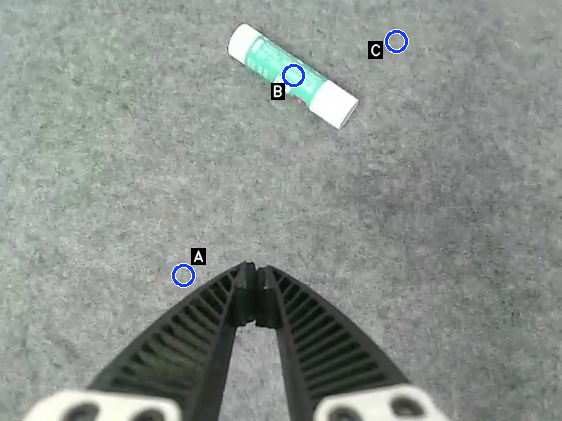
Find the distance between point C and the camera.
24.5 centimeters
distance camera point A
23.4 centimeters
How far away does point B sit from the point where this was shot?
23.3 centimeters
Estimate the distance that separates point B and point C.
6.9 centimeters
